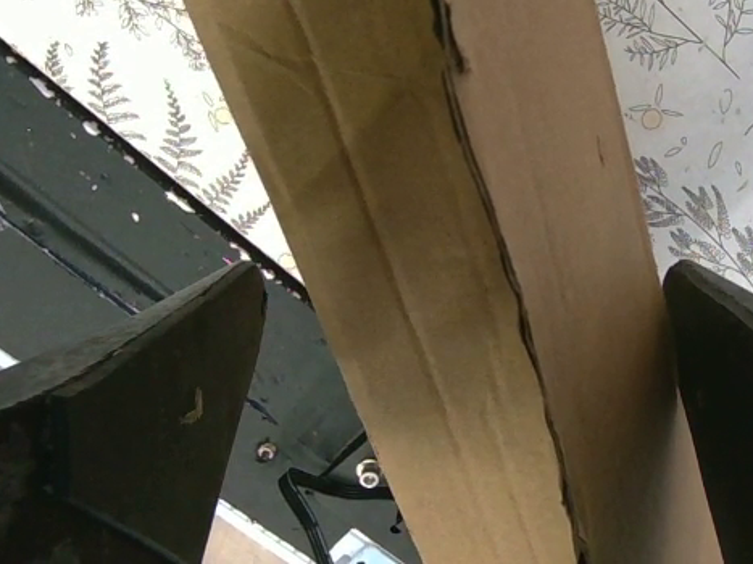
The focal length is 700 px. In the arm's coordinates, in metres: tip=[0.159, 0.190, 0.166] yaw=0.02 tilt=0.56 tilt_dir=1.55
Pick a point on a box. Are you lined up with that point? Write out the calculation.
Box: pixel (420, 111)
Spot straight below the gripper: (460, 270)
Offset right in the picture ≈ -0.005 m
Offset up in the picture ≈ 0.044 m
Picture right, in the arm's axes = (cos(yaw), sin(yaw)) = (cos(0.02), sin(0.02)) = (1.000, 0.020)
Picture up, in the arm's axes = (-sin(yaw), cos(yaw)) = (-0.020, 1.000)
Move = offset right × picture right + offset up × picture up = -0.005 × (1.000, 0.020) + 0.044 × (-0.020, 1.000) = (-0.006, 0.044) m
Target = tip + move = (0.159, 0.190) + (-0.006, 0.044) = (0.153, 0.234) m
Length of the move = √((-0.006)² + 0.044²) = 0.044 m
Lined up (within 0.02 m)? 0.044 ≥ 0.02, so no
